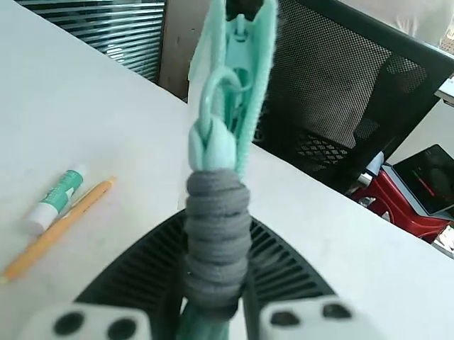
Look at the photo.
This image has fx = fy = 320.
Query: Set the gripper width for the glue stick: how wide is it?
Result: 2 centimetres.
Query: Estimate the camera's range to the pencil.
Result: 27 centimetres.
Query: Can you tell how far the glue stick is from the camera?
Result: 29 centimetres.
